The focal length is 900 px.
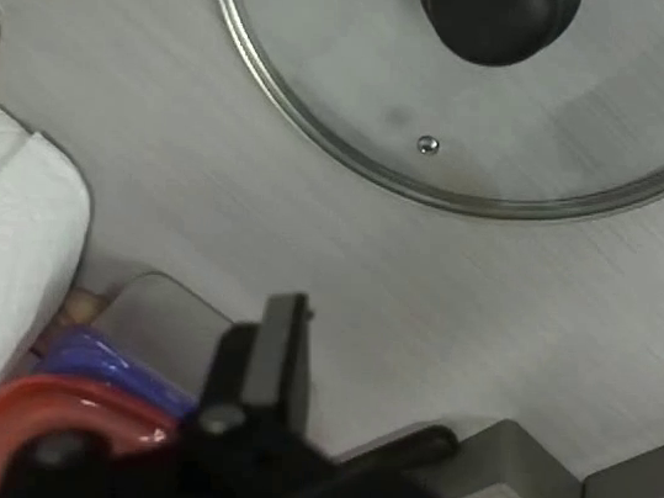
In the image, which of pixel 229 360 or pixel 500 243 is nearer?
pixel 229 360

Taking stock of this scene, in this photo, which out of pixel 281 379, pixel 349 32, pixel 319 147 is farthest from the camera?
pixel 319 147

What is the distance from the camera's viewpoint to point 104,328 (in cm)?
54.0

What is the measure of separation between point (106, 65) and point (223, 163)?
7.3cm

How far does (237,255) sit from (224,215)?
2.7 centimetres

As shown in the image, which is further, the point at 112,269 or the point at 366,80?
the point at 112,269

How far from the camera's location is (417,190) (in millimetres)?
435

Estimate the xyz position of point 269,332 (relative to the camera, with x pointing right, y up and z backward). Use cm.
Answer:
(-1.0, -1.3, -14.4)

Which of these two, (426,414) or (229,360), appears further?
(426,414)

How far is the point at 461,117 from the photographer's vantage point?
1.340 feet

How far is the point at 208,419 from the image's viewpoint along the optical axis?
0.385ft

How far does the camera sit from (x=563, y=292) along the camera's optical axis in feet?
1.488

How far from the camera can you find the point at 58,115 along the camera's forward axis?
1.559 feet

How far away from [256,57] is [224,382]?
1.006 ft

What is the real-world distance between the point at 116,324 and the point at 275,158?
0.521 ft

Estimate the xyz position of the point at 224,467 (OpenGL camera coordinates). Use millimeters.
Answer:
(-13, -26, -110)

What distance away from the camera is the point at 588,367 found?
480mm

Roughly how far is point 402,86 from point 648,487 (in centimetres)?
25.9

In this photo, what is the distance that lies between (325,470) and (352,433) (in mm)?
475

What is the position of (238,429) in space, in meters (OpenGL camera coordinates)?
(-0.012, -0.023, -0.116)

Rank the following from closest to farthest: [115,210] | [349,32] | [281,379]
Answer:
[281,379] → [349,32] → [115,210]

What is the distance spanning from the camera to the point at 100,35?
437 mm

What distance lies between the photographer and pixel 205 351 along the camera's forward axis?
0.544 m
